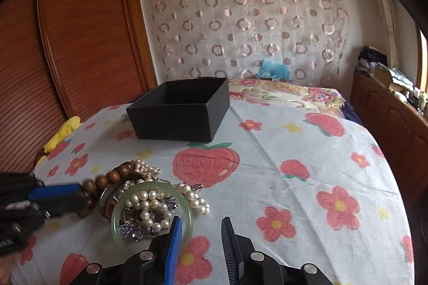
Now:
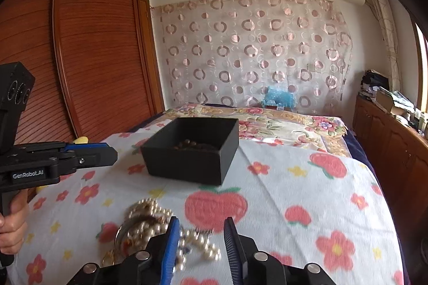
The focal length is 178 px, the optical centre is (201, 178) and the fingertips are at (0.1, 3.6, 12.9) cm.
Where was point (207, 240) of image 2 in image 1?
[195, 195]
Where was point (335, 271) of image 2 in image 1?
[340, 230]
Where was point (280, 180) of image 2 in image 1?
[273, 136]
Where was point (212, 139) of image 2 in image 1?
[201, 100]
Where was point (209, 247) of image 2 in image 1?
[197, 202]
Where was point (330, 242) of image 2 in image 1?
[332, 197]
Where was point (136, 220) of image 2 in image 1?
[121, 181]
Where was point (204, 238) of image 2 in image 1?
[193, 193]
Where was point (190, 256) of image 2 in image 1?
[176, 212]
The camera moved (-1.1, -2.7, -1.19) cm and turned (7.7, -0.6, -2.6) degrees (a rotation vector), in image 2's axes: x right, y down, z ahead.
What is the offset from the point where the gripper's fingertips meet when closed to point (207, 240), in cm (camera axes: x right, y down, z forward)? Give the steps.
Match in image 1: (195, 195)
Lens distortion: too large to triangulate
Depth by eye ≈ 17.9 cm
Right of the camera ≈ 0.6 cm
Down from the camera ≈ 6.6 cm
From the fingertips = (right, down, depth) - fingertips = (0.6, 6.6, 17.9) - (0.1, 3.6, 12.9) = (0.5, 3.0, 5.0) cm
Would closing now pinch that exact spot? no
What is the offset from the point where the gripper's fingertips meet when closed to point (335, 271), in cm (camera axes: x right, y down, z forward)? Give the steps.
Match in image 1: (340, 230)
Lens distortion: too large to triangulate
Depth by eye ≈ 12.3 cm
Right of the camera ≈ 13.6 cm
Down from the camera ≈ 9.5 cm
From the fingertips = (right, down, depth) - fingertips = (13.6, 9.5, 12.3) - (0.1, 3.6, 12.9) = (13.5, 5.9, -0.6) cm
Would closing now pinch that exact spot? no
